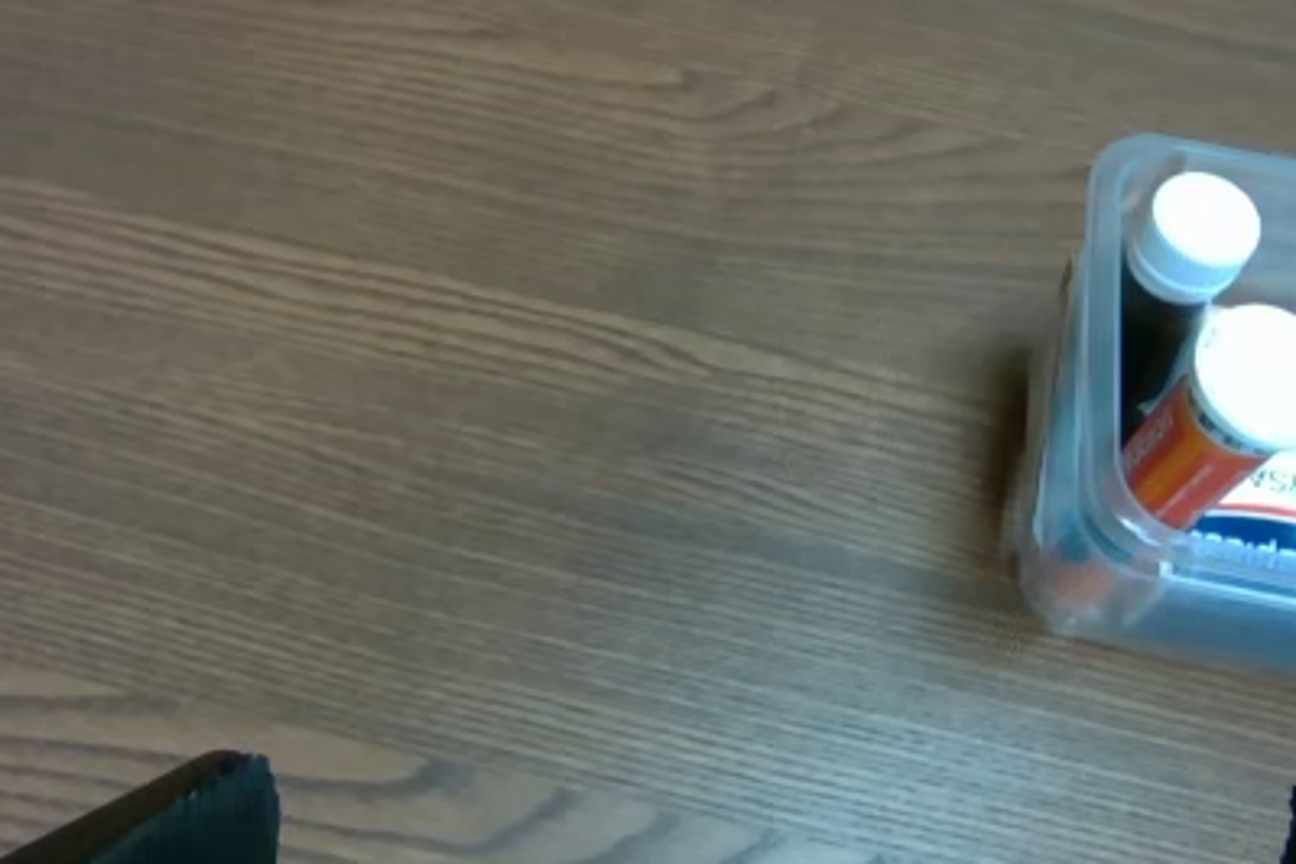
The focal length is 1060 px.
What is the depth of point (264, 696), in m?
0.31
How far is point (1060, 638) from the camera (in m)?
0.34
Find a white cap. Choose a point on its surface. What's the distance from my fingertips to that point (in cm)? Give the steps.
Where the fingertips would meet: pixel (766, 815), depth: about 9.5 cm
White cap: pixel (1196, 241), depth: about 27.3 cm
Forward = object depth - fingertip depth = 27.3 - 9.5 = 17.8 cm
Right of the fingertips: about 11.0 cm
Down from the fingertips: about -8.5 cm
Distance = sqrt(forward^2 + right^2 + down^2) = sqrt(17.8^2 + 11.0^2 + (-8.5)^2) = 22.6 cm
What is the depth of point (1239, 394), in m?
0.22
